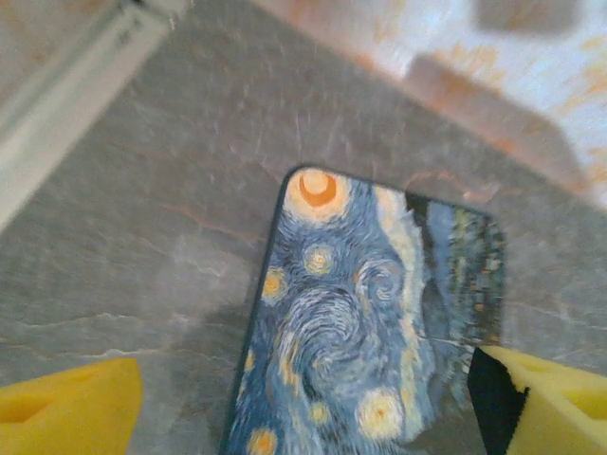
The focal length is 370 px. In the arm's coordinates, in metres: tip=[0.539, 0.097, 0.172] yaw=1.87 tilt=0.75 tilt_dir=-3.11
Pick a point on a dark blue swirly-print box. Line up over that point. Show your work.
Dark blue swirly-print box: pixel (380, 293)
Spot straight below the gripper: (263, 349)
Offset right in the picture ≈ 0.058 m
Offset up in the picture ≈ 0.026 m
Picture right, in the arm's axes = (cos(yaw), sin(yaw)) = (cos(1.87), sin(1.87)) = (-0.295, 0.956)
Picture up, in the arm's axes = (-sin(yaw), cos(yaw)) = (-0.956, -0.295)
Move = offset right × picture right + offset up × picture up = 0.058 × (-0.295, 0.956) + 0.026 × (-0.956, -0.295) = (-0.042, 0.048) m
New position = tip + move = (0.539, 0.097) + (-0.042, 0.048) = (0.497, 0.145) m
Length of the move = √((-0.042)² + 0.048²) = 0.064 m
Lined up already (within 0.02 m)? 0.064 ≥ 0.02, so no
